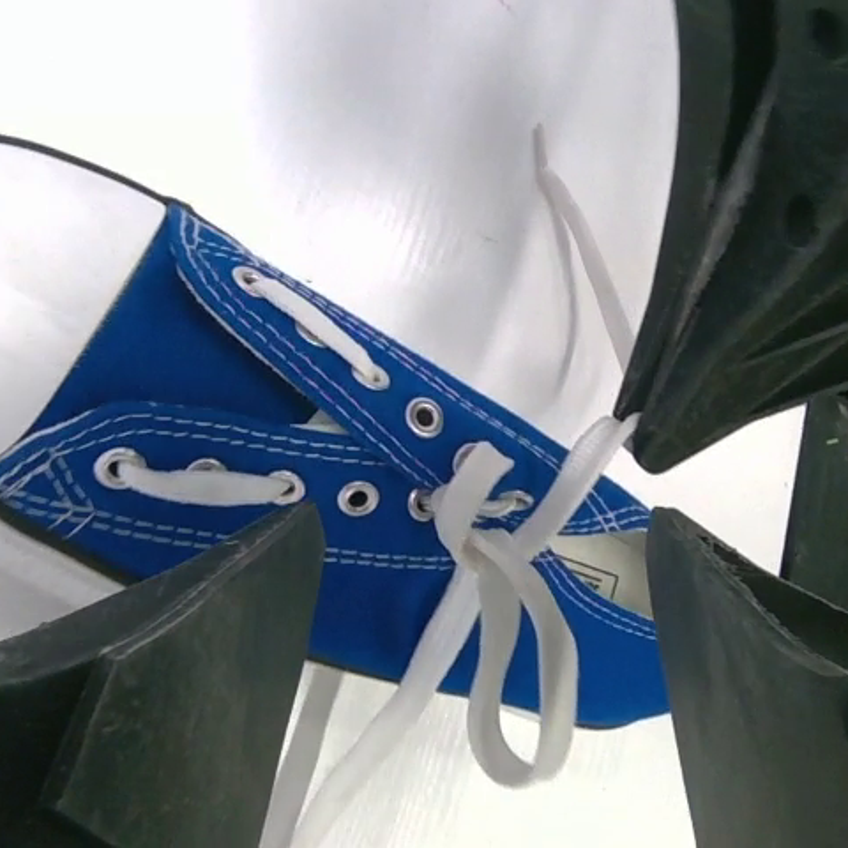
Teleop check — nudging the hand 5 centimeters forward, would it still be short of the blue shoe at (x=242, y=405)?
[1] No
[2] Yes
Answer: [1] No
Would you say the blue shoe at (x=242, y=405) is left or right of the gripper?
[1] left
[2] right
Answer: [1] left
